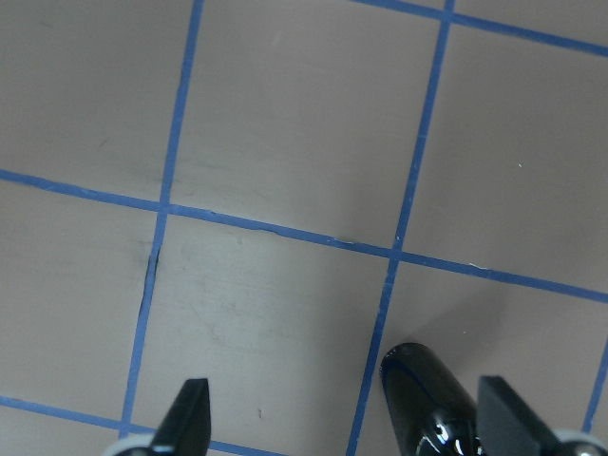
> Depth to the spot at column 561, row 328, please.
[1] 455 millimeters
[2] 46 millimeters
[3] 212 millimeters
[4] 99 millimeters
1
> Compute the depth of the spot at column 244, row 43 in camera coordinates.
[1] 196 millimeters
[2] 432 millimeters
2
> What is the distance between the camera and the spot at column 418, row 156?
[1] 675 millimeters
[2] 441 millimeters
2
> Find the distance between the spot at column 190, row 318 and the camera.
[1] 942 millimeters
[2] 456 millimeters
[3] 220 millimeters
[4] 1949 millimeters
2
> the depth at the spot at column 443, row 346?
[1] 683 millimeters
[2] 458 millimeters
2
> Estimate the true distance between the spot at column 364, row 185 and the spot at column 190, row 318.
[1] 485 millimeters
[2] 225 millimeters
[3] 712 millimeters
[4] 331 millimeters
2
